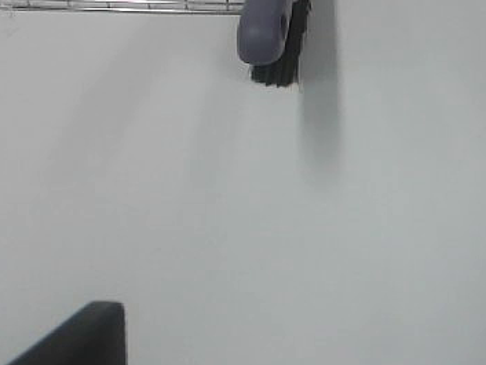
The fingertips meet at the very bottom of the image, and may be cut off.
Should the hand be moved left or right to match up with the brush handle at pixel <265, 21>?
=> That's left.
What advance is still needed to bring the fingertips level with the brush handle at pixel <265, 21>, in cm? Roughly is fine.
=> Something like 32cm.
